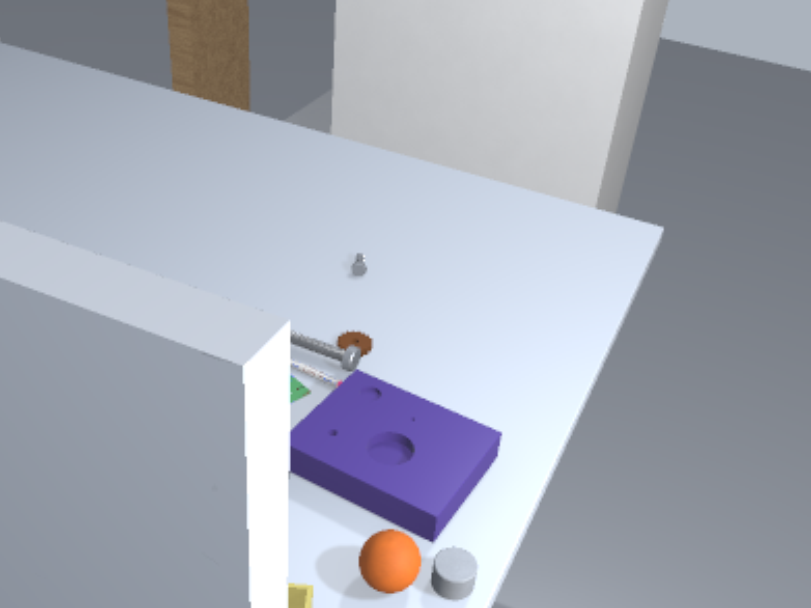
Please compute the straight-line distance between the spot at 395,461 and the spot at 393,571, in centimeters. 15.9 centimetres
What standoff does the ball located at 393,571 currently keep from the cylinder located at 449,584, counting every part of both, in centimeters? 1.2 centimetres
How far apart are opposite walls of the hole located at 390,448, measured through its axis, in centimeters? 5.0 centimetres
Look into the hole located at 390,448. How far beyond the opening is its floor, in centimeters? 1.3 centimetres
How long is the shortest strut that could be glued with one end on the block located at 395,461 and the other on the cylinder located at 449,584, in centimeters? 3.0 centimetres
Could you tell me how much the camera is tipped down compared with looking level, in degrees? 34 deg
